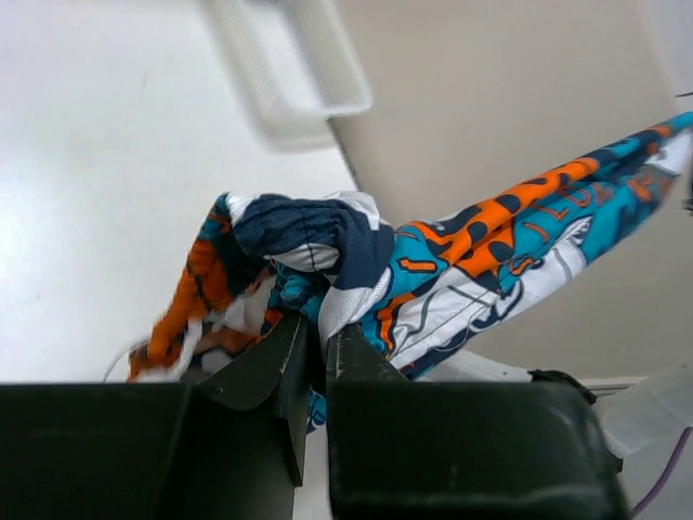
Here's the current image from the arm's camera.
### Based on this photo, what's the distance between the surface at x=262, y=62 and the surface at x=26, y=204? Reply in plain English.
Taking depth into account, the surface at x=262, y=62 and the surface at x=26, y=204 are 51.8 centimeters apart.

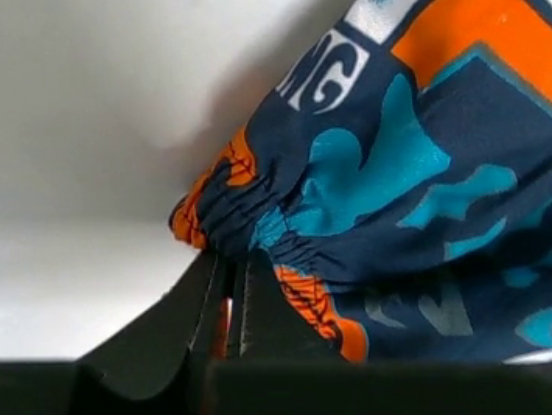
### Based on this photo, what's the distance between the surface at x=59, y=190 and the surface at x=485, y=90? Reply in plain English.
Taking depth into account, the surface at x=59, y=190 and the surface at x=485, y=90 are 9.5 centimeters apart.

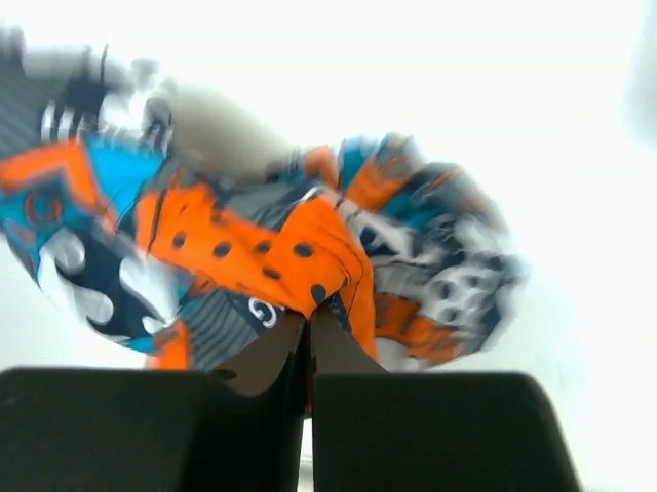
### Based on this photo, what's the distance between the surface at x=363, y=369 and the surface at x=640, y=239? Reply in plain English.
Taking depth into account, the surface at x=363, y=369 and the surface at x=640, y=239 are 35.7 centimeters apart.

